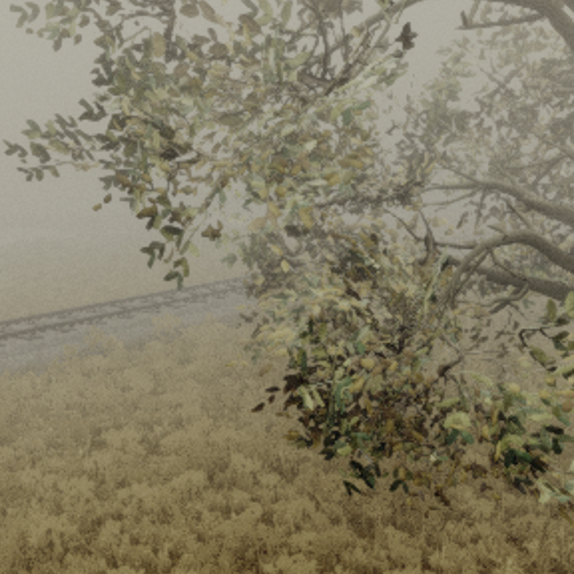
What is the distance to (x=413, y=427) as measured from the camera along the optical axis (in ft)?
21.0

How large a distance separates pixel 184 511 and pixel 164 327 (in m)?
10.6

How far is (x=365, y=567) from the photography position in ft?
26.5

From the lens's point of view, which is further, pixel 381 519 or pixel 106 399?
pixel 106 399

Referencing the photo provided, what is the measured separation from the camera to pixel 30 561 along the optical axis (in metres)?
8.37

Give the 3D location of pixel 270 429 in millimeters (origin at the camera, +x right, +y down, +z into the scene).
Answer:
(-342, 2943, 13062)

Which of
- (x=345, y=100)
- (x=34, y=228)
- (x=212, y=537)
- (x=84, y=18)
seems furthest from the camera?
(x=34, y=228)

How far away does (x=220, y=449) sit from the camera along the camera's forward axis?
1154 centimetres

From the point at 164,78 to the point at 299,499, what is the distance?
6.14 metres

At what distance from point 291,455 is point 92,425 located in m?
4.13

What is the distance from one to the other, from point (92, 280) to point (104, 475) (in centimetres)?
1987

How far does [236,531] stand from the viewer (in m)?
8.61

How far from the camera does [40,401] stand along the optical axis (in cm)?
1391

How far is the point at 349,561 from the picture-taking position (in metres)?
8.10

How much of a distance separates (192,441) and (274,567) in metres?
3.84

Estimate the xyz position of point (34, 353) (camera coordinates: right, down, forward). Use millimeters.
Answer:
(-6645, 1787, 16919)

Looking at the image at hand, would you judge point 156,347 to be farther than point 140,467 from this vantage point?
Yes

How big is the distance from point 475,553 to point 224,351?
10.7 metres

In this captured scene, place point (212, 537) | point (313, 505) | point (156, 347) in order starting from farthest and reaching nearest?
point (156, 347), point (313, 505), point (212, 537)

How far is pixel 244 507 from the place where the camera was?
31.9 feet

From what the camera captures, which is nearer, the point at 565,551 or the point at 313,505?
the point at 565,551
